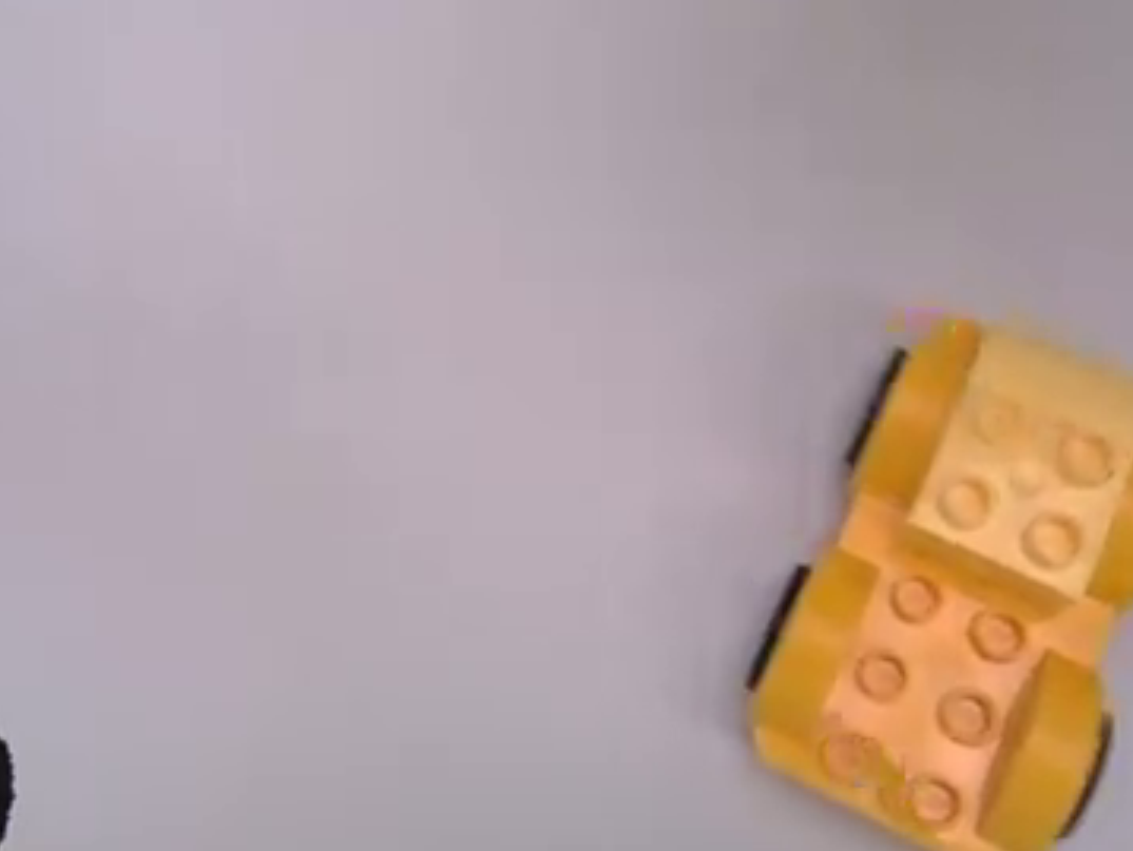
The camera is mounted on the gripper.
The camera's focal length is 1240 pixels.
**Question:** Give me the width of the yellow curved block at (1026,479), please.
**Answer:** 5.1cm.

**Question:** Let me know the depth of the yellow curved block at (1026,479).
**Answer:** 21.6cm.

**Question:** What size is the yellow curved block at (1026,479) along its longest edge?
**Answer:** 9.0cm.

